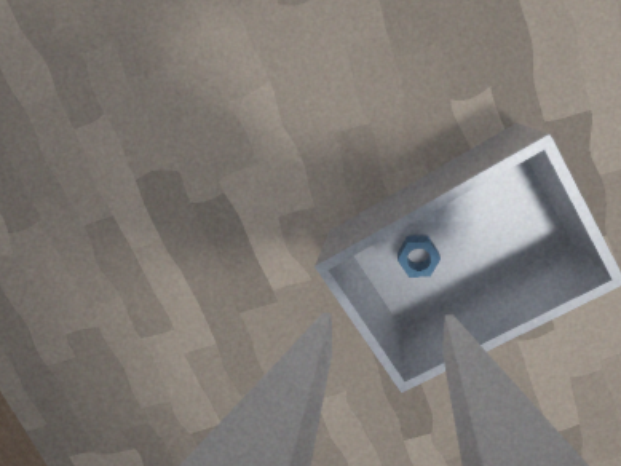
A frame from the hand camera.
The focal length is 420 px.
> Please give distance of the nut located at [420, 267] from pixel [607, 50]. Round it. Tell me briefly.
12 cm
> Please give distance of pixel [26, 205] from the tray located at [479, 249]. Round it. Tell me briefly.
21 cm
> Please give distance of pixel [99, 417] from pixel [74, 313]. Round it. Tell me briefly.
6 cm
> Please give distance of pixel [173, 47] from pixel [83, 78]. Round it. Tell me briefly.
4 cm
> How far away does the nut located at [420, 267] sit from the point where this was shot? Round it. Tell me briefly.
Looks like 18 cm.
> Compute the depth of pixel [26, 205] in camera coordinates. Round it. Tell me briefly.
Roughly 22 cm from the viewpoint.
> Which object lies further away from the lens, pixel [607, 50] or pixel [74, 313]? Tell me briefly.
That would be pixel [74, 313].
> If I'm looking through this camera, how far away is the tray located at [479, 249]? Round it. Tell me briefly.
The camera is 18 cm from the tray located at [479, 249].
